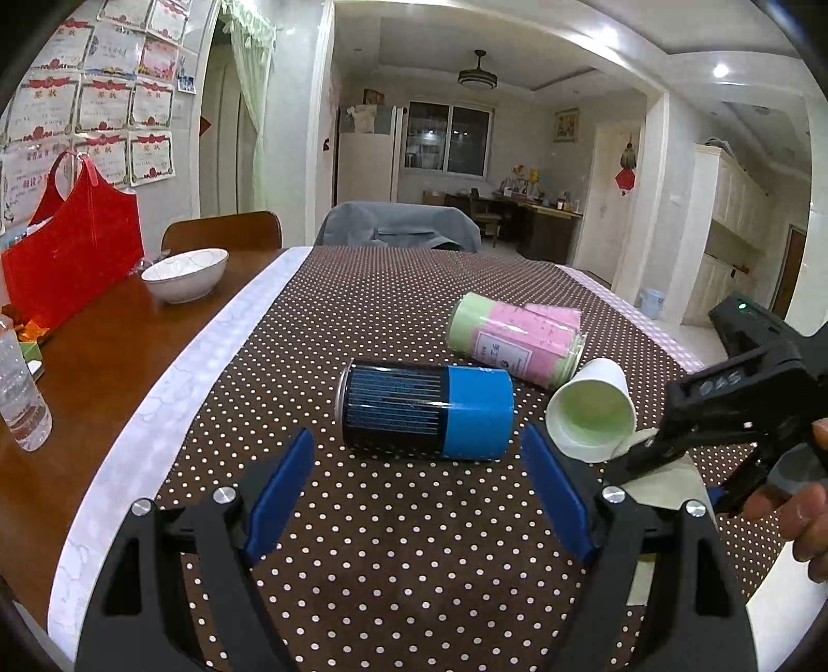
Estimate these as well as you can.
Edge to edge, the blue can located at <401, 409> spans 6.1 cm.
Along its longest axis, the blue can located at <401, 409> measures 11.2 cm.
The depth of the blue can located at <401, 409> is 19.0 cm.
